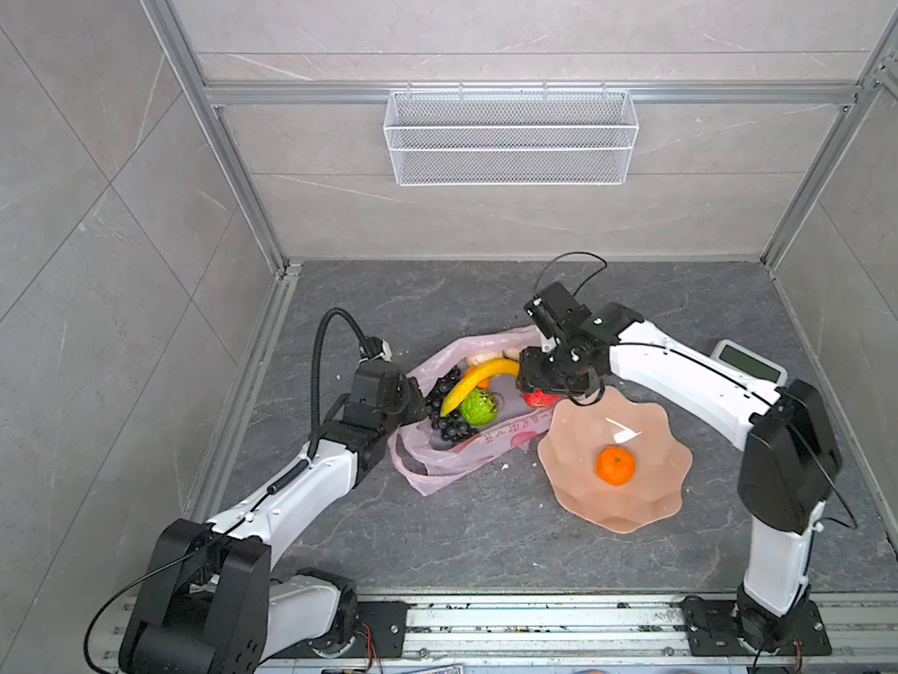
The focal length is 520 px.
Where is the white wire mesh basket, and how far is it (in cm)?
(604, 123), 93.9 cm
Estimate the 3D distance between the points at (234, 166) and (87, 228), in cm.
37.8
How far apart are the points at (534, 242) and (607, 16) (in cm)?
51.1
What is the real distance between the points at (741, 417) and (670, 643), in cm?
44.9
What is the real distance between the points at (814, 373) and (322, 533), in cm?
100.7
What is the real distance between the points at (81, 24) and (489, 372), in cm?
77.9
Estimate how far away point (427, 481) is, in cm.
81.8
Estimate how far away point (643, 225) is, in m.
1.203
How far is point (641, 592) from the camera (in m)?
0.795
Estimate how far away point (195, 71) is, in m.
0.893
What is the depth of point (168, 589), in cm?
42.0
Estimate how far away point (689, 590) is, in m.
0.793
